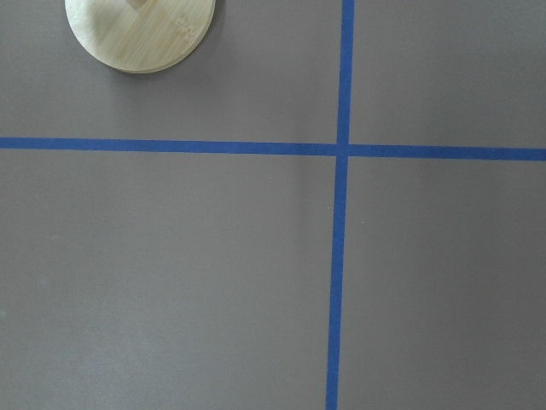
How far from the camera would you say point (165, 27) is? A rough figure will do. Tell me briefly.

The depth of point (165, 27) is 33cm.

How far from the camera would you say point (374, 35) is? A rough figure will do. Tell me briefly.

The depth of point (374, 35) is 32cm.

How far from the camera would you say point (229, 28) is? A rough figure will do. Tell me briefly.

The depth of point (229, 28) is 33cm.

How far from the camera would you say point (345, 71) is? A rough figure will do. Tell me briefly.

The depth of point (345, 71) is 33cm.

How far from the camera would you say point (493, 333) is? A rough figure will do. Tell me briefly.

The depth of point (493, 333) is 33cm.

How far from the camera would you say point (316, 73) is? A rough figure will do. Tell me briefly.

The depth of point (316, 73) is 33cm.

